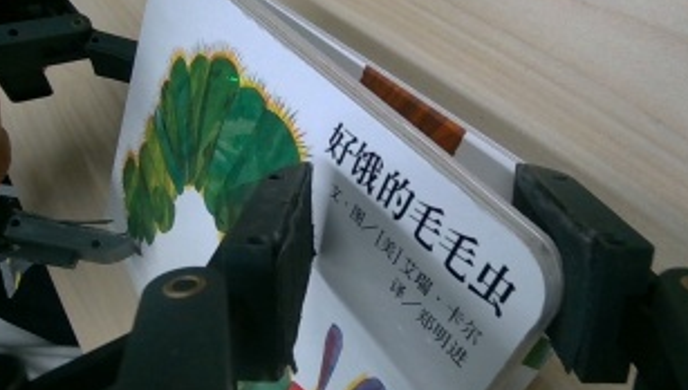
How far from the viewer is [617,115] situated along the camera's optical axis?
0.14 meters

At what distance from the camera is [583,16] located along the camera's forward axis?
0.494 ft

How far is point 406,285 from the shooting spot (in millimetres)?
92

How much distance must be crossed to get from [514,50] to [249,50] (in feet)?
0.29

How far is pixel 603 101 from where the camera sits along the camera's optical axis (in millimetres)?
142

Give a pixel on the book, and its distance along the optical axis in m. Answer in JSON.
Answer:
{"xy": [209, 124], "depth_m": 0.168}

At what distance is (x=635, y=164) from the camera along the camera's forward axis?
0.14 m

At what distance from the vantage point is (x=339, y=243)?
0.353 ft

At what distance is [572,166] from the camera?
0.14 meters

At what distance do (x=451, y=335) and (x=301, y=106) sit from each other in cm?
6.5

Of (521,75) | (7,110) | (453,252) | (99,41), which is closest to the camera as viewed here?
(453,252)

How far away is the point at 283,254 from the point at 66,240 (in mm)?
153

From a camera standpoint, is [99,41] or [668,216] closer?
[668,216]

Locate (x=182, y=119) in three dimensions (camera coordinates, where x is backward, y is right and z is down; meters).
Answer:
(-0.181, -0.059, -0.028)

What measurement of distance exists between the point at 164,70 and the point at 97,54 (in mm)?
57

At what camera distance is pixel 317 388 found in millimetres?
116

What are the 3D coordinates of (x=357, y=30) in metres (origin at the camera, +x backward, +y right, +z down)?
(-0.198, 0.006, -0.068)

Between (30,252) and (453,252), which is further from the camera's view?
(30,252)
